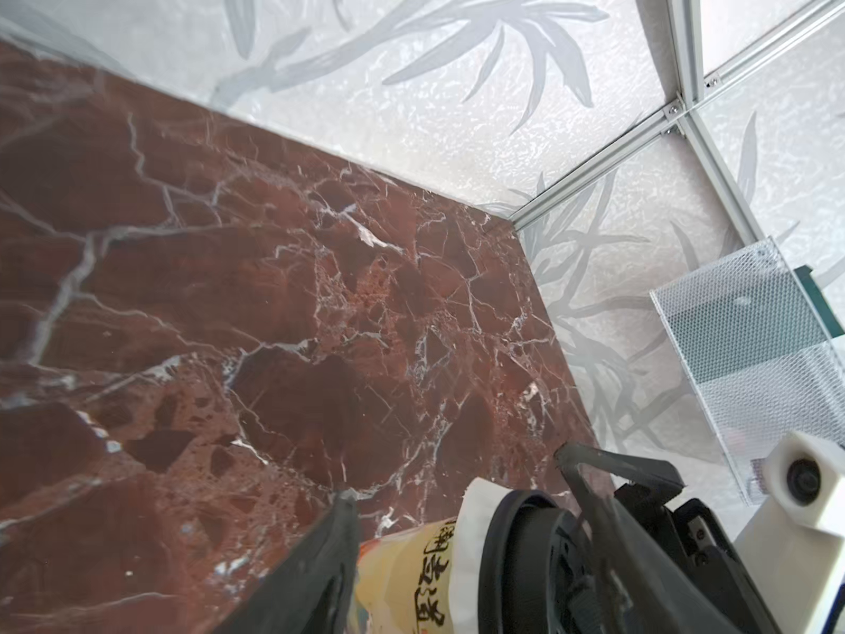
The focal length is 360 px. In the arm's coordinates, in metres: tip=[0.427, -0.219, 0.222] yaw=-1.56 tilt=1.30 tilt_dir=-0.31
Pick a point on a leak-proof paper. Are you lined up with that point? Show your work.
Leak-proof paper: at (475, 515)
Spot straight below the gripper: (199, 577)
Offset right in the image ≈ 0.050 m
Offset up in the image ≈ 0.014 m
Image right, in the arm's axes = (cos(yaw), sin(yaw)) = (cos(-1.56), sin(-1.56)) = (0.011, -1.000)
Image up, in the arm's axes = (-sin(yaw), cos(yaw)) = (1.000, 0.011)
Move = offset right × image right + offset up × image up = 0.050 × (0.011, -1.000) + 0.014 × (1.000, 0.011) = (0.015, -0.050) m
New position = tip + move = (0.427, -0.219) + (0.015, -0.050) = (0.442, -0.269) m
Distance to move = √(0.015² + (-0.050)²) = 0.052 m
Lined up (within 0.02 m)? 0.052 ≥ 0.02, so no
